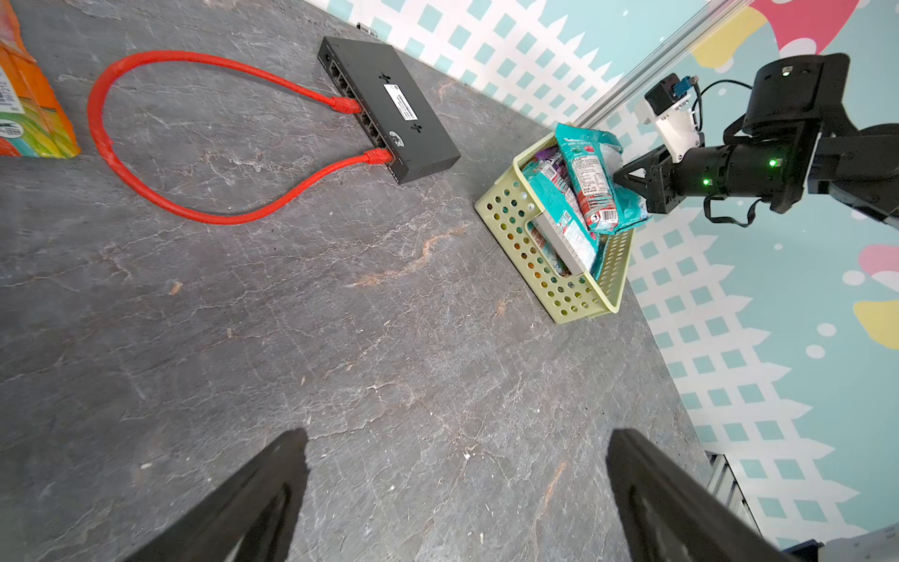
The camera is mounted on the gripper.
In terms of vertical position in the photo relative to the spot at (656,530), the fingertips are further up.
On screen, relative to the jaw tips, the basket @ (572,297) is higher.
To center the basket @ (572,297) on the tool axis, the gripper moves 149 mm to the right and 116 mm down.
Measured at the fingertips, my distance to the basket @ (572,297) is 333 mm.
